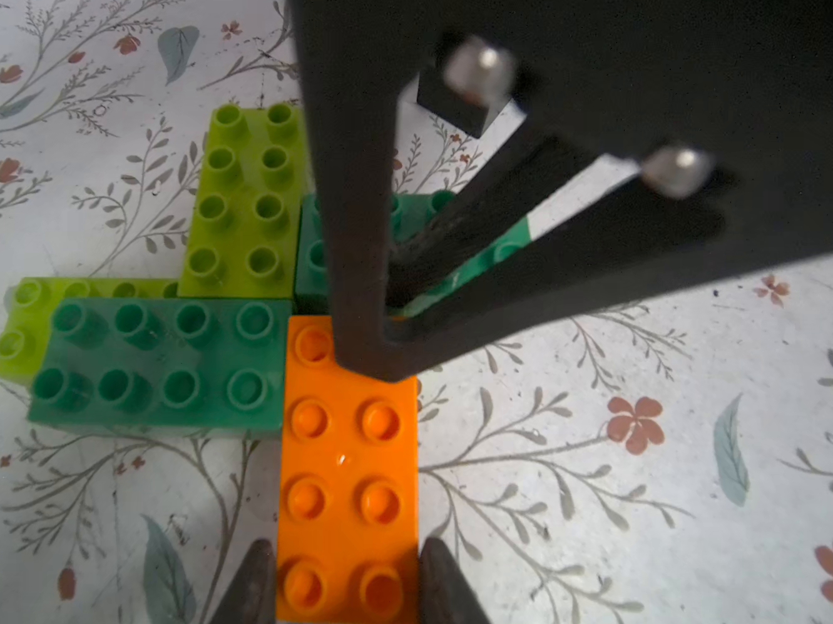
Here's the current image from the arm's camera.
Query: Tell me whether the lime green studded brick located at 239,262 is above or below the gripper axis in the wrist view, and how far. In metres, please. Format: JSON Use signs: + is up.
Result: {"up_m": 0.051}
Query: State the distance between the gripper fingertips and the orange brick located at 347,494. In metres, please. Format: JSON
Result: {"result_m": 0.020}
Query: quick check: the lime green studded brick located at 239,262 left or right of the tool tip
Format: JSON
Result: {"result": "left"}
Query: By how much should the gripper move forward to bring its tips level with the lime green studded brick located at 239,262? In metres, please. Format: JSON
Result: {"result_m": 0.045}
